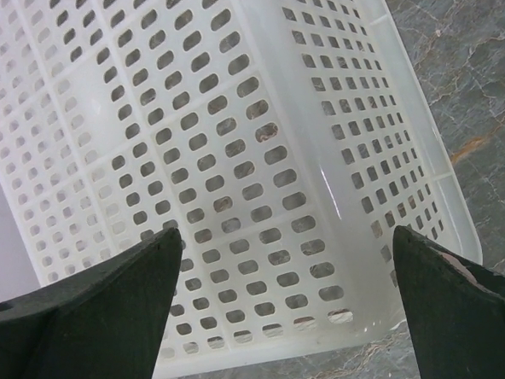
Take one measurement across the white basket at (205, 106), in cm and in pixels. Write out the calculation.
True size ≈ 24.3 cm
Edges: (13, 215), (406, 57)
Size in the image = √((406 - 13)² + (215 - 57)²) = 424 px
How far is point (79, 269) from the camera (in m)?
0.198
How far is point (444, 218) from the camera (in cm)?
21.1
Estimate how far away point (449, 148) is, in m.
0.210
